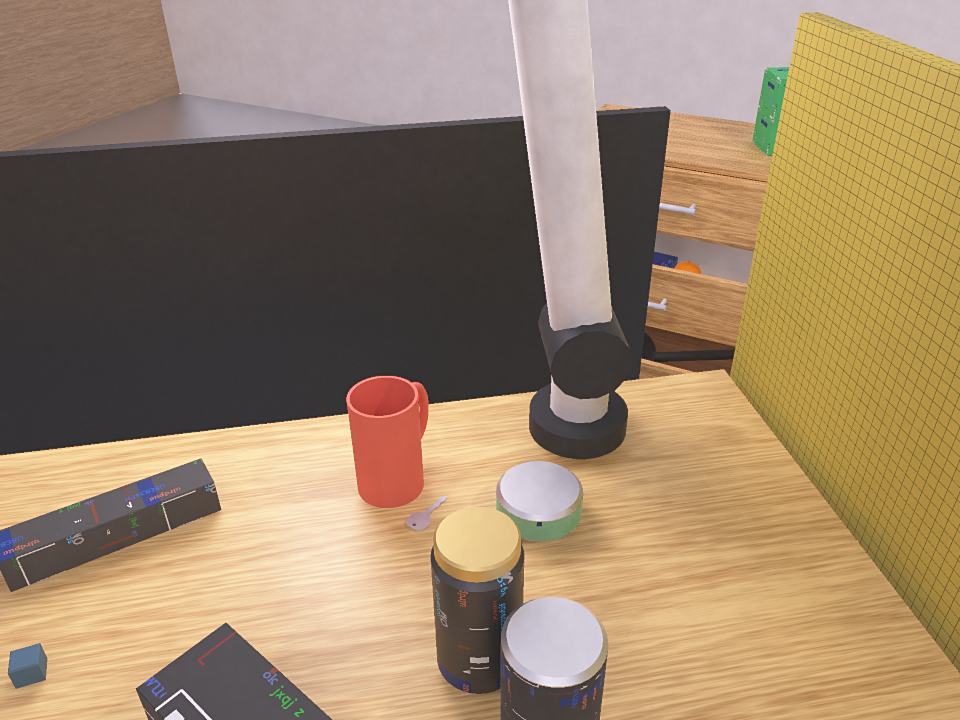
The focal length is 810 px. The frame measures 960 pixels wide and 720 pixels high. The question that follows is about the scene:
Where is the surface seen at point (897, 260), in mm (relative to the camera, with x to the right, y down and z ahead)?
(360, -86, 701)

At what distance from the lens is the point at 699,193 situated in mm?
1608

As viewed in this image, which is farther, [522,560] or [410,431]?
[410,431]

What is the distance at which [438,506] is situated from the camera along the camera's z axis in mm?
819

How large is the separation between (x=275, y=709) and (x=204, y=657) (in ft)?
0.246

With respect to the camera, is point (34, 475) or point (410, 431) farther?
point (34, 475)

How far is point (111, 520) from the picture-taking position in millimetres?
758

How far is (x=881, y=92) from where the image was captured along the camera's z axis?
0.698 m

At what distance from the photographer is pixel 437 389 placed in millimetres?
1307

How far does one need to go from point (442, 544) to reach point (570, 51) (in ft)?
1.329

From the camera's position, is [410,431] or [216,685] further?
[410,431]

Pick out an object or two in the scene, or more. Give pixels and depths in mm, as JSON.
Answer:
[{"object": "mug", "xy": [388, 439], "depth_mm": 773}, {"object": "jar", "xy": [474, 594], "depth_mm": 575}]

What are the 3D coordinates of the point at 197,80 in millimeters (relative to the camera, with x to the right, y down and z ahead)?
(-1611, -1594, 4642)

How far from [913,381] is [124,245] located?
0.945m

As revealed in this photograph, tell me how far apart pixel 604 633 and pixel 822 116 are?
0.538 meters

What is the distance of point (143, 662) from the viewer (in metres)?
0.674

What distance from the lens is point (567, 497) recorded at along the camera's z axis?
78.1 cm

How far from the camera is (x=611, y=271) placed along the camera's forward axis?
1.246 metres
